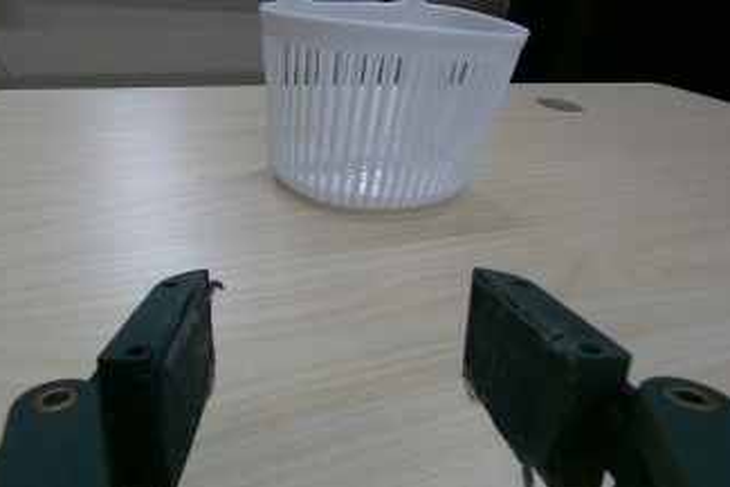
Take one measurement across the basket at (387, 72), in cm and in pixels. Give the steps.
True size ≈ 12.4 cm
Edges: (268, 104), (497, 104)
Size in the image = 497 - 268 = 229 px
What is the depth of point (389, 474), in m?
0.143
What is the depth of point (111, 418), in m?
0.069
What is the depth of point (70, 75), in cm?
140.5
